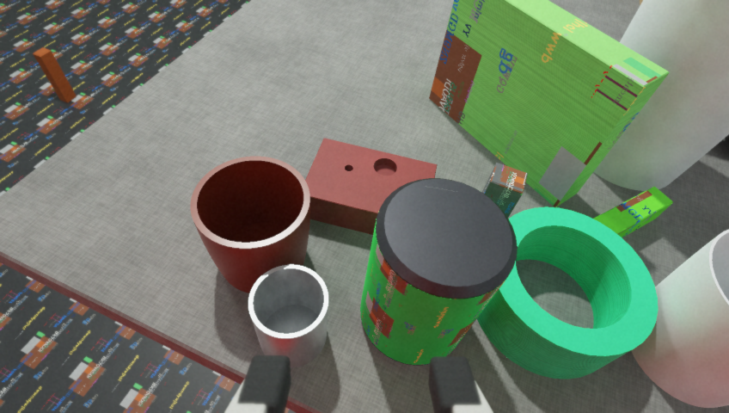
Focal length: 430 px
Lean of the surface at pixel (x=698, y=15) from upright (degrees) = 1
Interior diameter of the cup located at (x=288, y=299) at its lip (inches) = 1.6
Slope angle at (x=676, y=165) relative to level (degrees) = 86
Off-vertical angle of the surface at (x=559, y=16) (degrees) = 90
